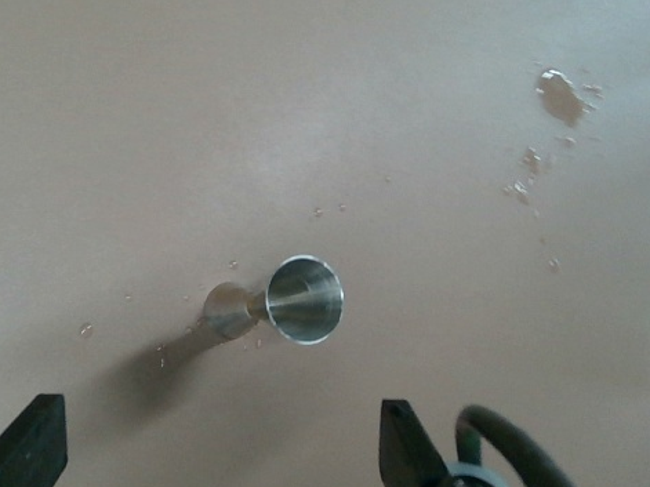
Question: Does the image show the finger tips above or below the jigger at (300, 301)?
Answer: The finger tips appear below the jigger at (300, 301) in the image.

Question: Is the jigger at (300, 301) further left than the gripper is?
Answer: No

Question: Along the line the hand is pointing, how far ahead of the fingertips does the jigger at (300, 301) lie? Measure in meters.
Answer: Still 0.137 meters.

